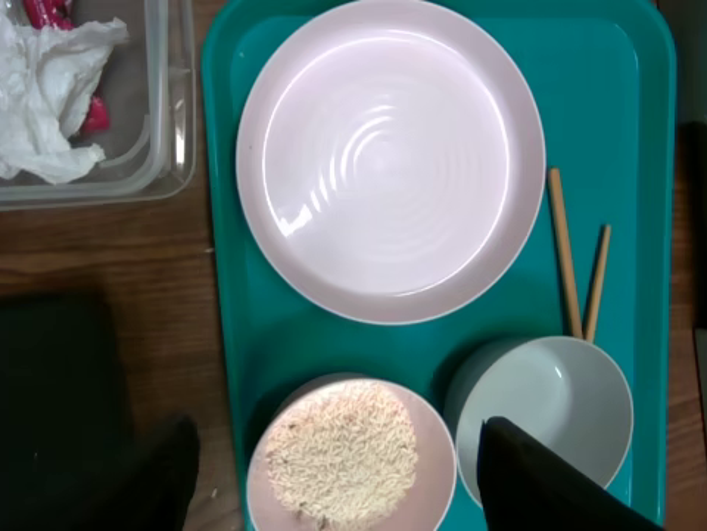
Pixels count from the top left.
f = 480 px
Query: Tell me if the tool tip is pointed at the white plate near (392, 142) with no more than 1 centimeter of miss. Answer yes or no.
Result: no
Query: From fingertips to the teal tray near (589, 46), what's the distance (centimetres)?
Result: roughly 32.9 centimeters
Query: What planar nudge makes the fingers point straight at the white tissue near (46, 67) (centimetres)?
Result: left by 13.0 centimeters; up by 5.9 centimeters
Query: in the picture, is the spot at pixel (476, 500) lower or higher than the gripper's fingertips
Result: lower
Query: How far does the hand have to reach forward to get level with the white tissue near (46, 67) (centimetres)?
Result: roughly 15.6 centimeters
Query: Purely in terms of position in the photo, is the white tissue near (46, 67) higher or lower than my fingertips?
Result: higher
